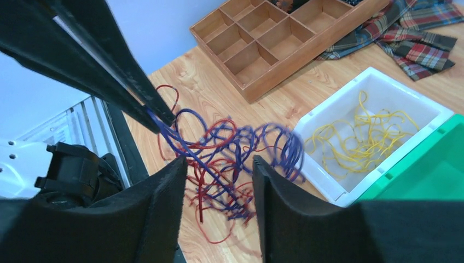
What's the range from the camera to the wooden divider tray seen at (x=260, y=41)?
[A] 48 centimetres
[B] 22 centimetres
A
Say whether the arm needs to shift left or right to align with the wooden divider tray seen at (x=260, y=41).
[A] right
[B] left
A
